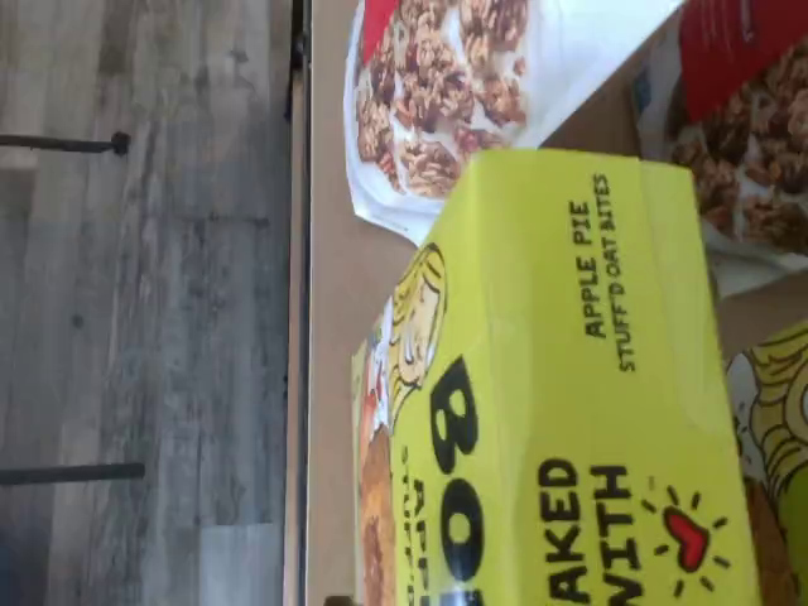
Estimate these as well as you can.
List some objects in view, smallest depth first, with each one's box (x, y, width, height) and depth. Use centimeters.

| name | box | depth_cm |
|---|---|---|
| yellow snack box | [352, 150, 407, 456] | 13.5 |
| granola bag | [727, 322, 81, 284] | 22.8 |
| granola bag | [343, 0, 337, 244] | 23.7 |
| granola bag | [634, 0, 174, 294] | 28.9 |

